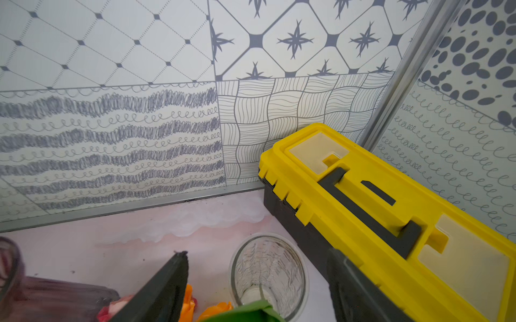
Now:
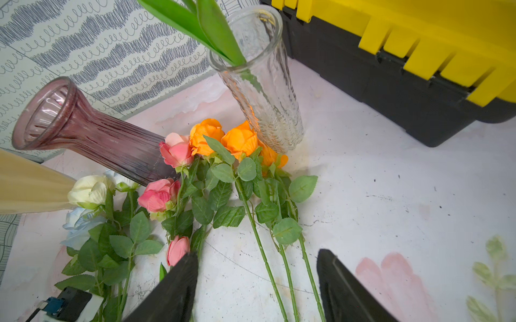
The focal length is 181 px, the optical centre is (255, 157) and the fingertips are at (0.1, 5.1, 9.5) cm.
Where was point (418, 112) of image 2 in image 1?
out of view
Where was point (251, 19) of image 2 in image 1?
[271, 243]
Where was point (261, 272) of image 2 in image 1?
out of view
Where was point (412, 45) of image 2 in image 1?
[402, 306]
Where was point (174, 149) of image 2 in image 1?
out of view
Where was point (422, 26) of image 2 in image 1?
[407, 297]
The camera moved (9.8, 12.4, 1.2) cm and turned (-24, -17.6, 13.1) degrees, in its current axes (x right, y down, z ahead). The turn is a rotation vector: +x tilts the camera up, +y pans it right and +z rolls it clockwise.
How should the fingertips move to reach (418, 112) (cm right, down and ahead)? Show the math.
Match in image 1: out of view, so can't triangulate
Depth by eye ≈ 22.6 cm
Right of the camera ≈ 20.4 cm
Down from the camera ≈ -5.2 cm
From the fingertips = (right, down, depth) − fingertips = (20.4, -5.2, 22.6) − (0.1, 5.1, 9.5) = (20.3, -10.3, 13.1) cm
Between the fingers? no
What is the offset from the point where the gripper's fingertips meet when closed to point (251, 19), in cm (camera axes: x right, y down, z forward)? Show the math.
Match in image 1: (271, 243)
Lens distortion: small, but non-square pixels can throw off triangulation
Depth by eye ≈ 19.3 cm
Right of the camera ≈ -0.5 cm
Down from the camera ≈ -13.7 cm
From the fingertips = (right, down, depth) − fingertips = (-0.5, -13.7, 19.3) − (0.1, 5.1, 9.5) = (-0.6, -18.8, 9.8) cm
Between the fingers? no
